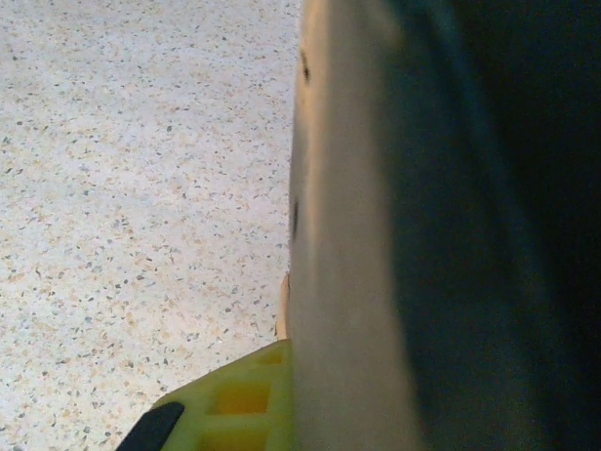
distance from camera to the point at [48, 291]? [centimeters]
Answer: ~20.6 cm
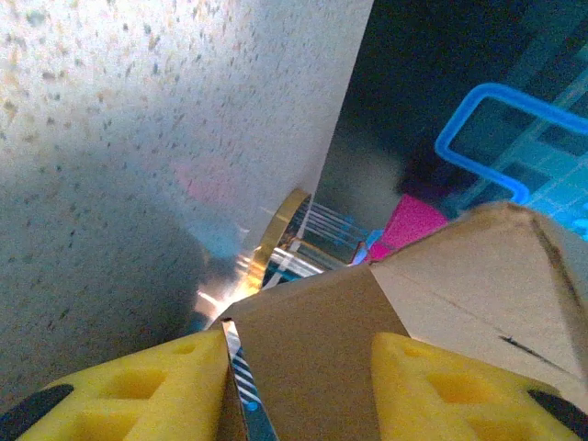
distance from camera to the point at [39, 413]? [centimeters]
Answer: ~5.0 cm
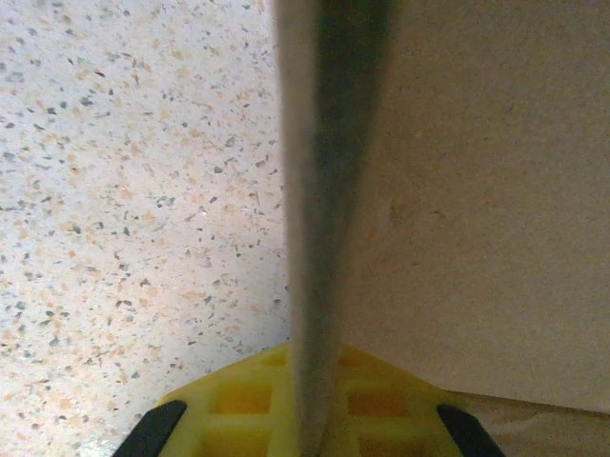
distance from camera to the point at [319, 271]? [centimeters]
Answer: ~14.2 cm
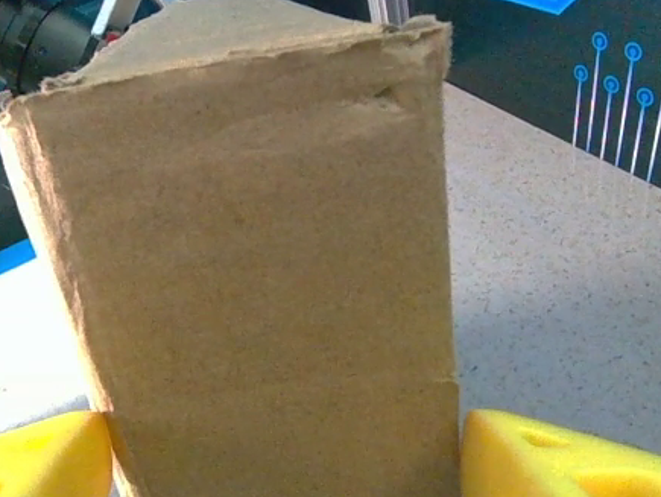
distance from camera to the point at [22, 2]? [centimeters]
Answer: ~28.9 cm
